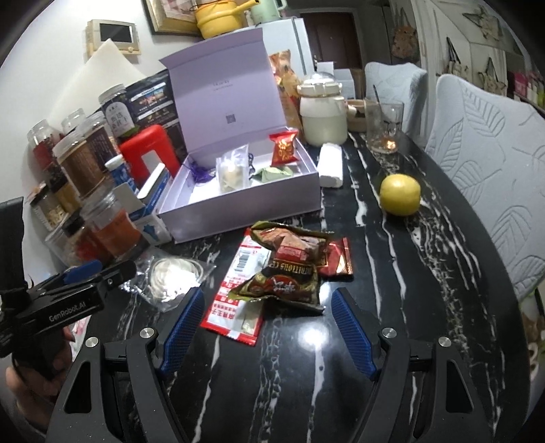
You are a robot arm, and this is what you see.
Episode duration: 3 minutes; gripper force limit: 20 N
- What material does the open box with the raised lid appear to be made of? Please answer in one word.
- Cardboard
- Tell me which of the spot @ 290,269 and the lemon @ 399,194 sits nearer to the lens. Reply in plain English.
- The spot @ 290,269 is closer.
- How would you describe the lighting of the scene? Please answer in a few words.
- Bright indoor lighting
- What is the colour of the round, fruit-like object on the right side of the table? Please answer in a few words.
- Yellow
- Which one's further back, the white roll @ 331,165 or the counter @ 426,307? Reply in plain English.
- Looks like the white roll.
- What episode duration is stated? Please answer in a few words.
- 3 minutes
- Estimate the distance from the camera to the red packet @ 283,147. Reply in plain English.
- Looks like 13.3 inches.
